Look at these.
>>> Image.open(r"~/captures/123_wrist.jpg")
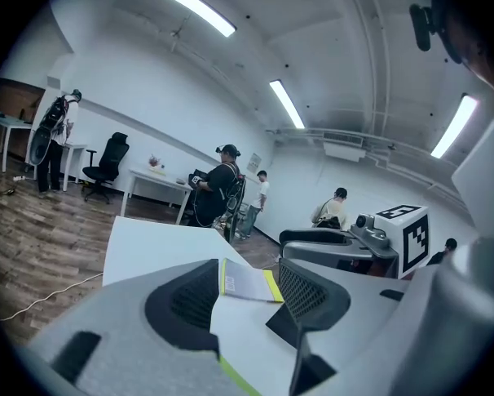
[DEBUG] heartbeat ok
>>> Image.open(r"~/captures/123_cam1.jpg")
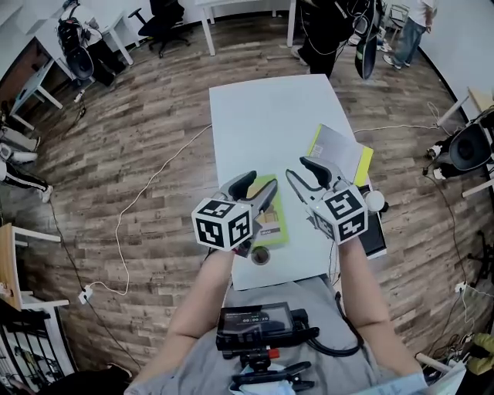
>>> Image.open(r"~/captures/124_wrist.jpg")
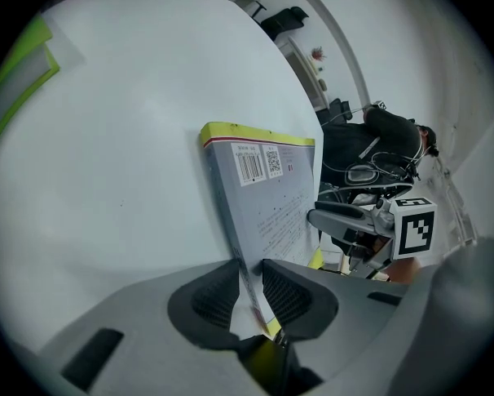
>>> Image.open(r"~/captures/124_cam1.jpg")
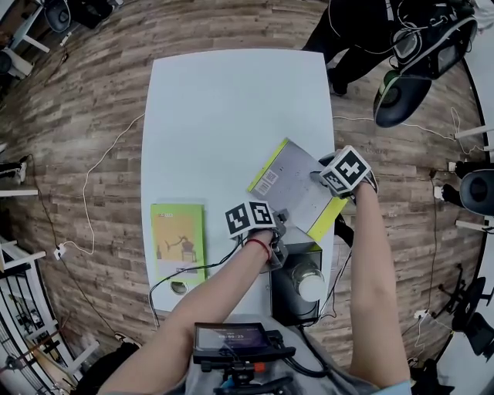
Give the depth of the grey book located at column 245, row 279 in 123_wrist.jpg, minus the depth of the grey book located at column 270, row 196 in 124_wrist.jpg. 0.34 meters
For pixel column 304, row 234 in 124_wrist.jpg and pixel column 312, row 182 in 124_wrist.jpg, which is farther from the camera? pixel column 312, row 182 in 124_wrist.jpg
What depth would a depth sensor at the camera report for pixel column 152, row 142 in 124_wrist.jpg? 0.07 meters
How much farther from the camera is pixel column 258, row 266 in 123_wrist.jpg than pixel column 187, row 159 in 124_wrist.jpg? 1.86 meters
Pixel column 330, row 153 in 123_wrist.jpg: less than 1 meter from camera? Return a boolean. false
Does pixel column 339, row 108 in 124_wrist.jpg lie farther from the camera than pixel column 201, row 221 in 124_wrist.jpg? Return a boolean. true
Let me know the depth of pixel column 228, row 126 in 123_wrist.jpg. 2.84 meters
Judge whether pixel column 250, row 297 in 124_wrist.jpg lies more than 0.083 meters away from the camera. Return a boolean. true
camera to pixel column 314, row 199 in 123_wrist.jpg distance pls 3.00 meters
